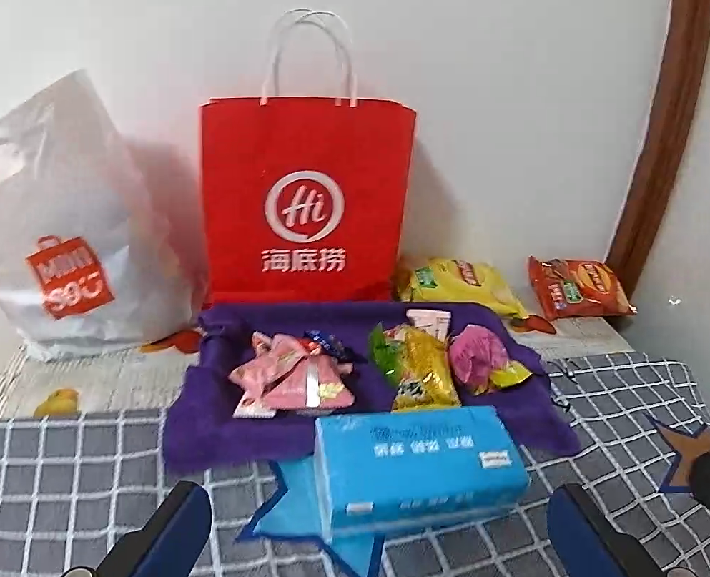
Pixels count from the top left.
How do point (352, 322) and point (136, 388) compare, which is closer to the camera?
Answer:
point (136, 388)
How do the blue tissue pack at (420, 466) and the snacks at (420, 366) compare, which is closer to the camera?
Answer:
the blue tissue pack
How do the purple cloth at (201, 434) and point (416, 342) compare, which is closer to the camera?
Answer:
the purple cloth at (201, 434)
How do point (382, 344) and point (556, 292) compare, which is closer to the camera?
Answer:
point (382, 344)
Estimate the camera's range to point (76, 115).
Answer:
33.0 cm
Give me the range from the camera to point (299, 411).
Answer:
38.1 cm
